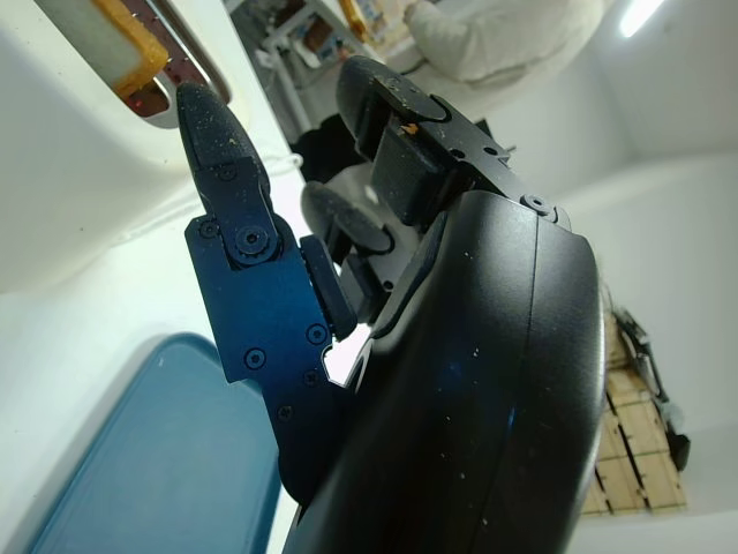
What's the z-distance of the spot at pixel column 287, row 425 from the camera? Looks like 0.070m.
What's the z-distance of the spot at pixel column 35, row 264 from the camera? Looks like 0.185m.
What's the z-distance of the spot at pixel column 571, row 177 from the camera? Looks like 3.227m.
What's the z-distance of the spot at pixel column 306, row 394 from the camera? Looks like 0.071m.
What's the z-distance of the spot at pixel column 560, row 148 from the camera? Looks like 3.186m.
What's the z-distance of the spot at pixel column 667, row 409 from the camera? Looks like 2.849m.
